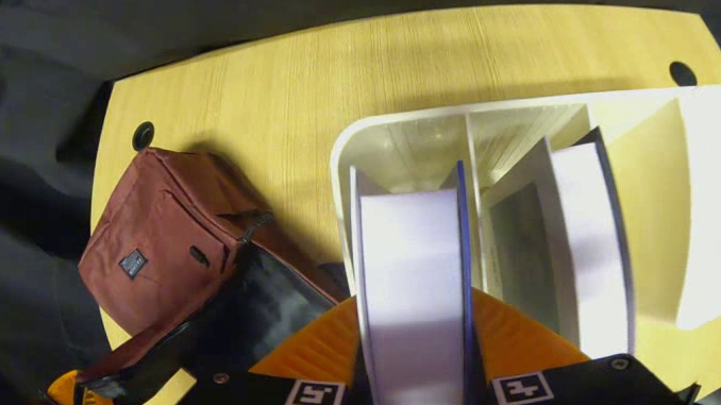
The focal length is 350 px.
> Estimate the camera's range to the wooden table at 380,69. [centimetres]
It's roughly 40.4 cm from the lens.
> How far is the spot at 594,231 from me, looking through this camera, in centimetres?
The spot at 594,231 sits about 13.5 cm away.
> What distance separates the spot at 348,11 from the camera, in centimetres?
Roughly 37.2 cm from the viewpoint.
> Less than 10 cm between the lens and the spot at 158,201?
no
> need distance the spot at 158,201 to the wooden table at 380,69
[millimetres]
~321 mm
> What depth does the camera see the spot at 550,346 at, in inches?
Depth: 3.6 in.
